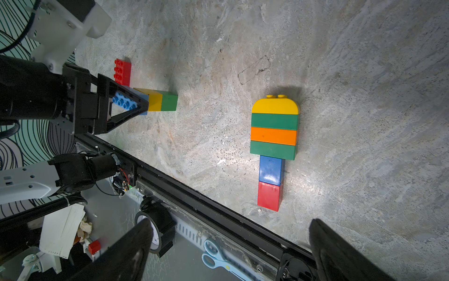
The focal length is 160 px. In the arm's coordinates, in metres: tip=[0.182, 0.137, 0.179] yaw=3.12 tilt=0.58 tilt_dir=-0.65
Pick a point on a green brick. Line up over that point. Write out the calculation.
Green brick: at (283, 151)
Going straight down, the gripper lands at: (278, 164)
Offset right in the image ≈ 0.006 m
Offset up in the image ≈ 0.018 m
Image right, in the arm's axes = (cos(yaw), sin(yaw)) = (cos(3.12), sin(3.12)) = (-1.000, 0.022)
Image up, in the arm's axes = (-sin(yaw), cos(yaw)) = (-0.022, -1.000)
Move = offset right · image right + offset up · image up = 0.006 · (-1.000, 0.022) + 0.018 · (-0.022, -1.000) = (-0.006, -0.018) m
New position = tip + move = (0.182, 0.137) + (-0.006, -0.018) = (0.176, 0.119) m
Length of the move = √((-0.006)² + (-0.018)²) = 0.019 m
Lined up already (within 0.02 m)? 0.019 < 0.02, so yes
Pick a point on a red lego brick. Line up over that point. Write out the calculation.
Red lego brick: at (270, 191)
Going straight down, the gripper lands at: (278, 164)
Offset right in the image ≈ -0.009 m
Offset up in the image ≈ -0.041 m
Image right, in the arm's axes = (cos(yaw), sin(yaw)) = (cos(3.12), sin(3.12)) = (-1.000, 0.022)
Image up, in the arm's axes = (-sin(yaw), cos(yaw)) = (-0.022, -1.000)
Move = offset right · image right + offset up · image up = -0.009 · (-1.000, 0.022) + (-0.041) · (-0.022, -1.000) = (0.010, 0.041) m
New position = tip + move = (0.182, 0.137) + (0.010, 0.041) = (0.192, 0.178) m
Length of the move = √(0.010² + 0.041²) = 0.042 m
Lined up already (within 0.02 m)? 0.042 ≥ 0.02, so no
